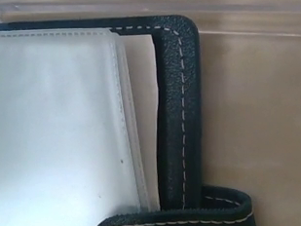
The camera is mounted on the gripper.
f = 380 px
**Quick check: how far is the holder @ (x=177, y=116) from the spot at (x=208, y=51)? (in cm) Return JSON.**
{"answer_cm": 1.8}

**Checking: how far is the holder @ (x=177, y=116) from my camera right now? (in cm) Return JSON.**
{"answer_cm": 9.0}

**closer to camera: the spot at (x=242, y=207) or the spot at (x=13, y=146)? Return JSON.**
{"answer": "spot at (x=242, y=207)"}

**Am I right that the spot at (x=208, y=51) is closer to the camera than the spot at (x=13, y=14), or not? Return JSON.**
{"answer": true}

